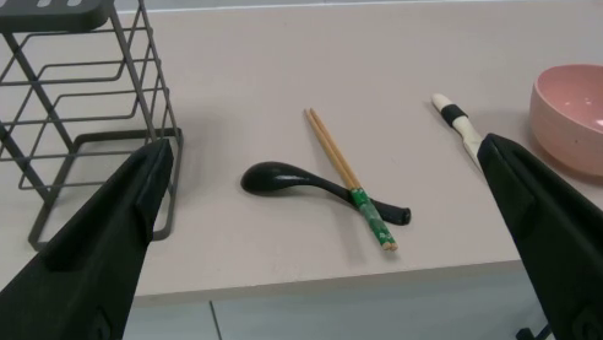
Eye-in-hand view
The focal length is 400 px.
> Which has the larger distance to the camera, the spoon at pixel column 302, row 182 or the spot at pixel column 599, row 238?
the spoon at pixel column 302, row 182
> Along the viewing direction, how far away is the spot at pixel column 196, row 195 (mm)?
392mm
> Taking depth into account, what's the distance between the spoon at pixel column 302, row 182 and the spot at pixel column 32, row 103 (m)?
0.375m
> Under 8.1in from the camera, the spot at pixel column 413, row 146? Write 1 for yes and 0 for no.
0
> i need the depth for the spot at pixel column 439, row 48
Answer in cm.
64.9cm
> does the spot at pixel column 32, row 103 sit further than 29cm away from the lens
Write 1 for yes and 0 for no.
1
